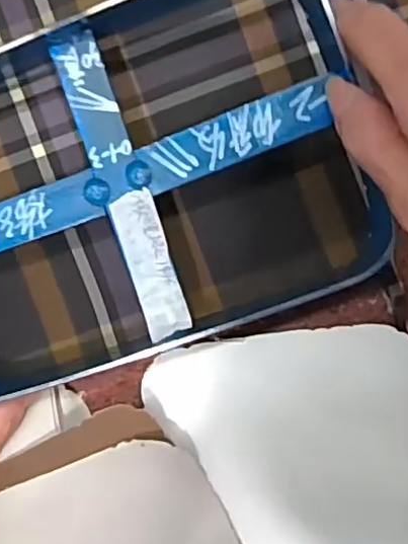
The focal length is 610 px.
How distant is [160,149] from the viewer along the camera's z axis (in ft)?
0.816

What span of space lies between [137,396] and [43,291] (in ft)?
0.228

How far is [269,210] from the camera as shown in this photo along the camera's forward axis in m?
0.298

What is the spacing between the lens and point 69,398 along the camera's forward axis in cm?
29.4

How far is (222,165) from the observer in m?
0.249

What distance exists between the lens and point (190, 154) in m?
0.249

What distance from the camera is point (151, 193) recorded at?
0.820 ft

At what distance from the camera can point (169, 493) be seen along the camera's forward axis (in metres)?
0.285

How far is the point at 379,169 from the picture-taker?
21.9cm

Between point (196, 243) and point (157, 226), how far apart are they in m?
0.041

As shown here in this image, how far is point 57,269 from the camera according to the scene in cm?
28.4

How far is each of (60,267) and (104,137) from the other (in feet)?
0.231

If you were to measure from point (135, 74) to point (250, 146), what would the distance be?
73mm

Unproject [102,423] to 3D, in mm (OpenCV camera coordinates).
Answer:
(-47, 68, 274)

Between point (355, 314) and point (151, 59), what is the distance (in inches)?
6.16

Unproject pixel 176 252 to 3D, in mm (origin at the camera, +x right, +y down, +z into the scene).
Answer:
(-14, -9, 290)

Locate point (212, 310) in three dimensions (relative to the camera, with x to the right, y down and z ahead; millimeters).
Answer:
(3, 18, 284)
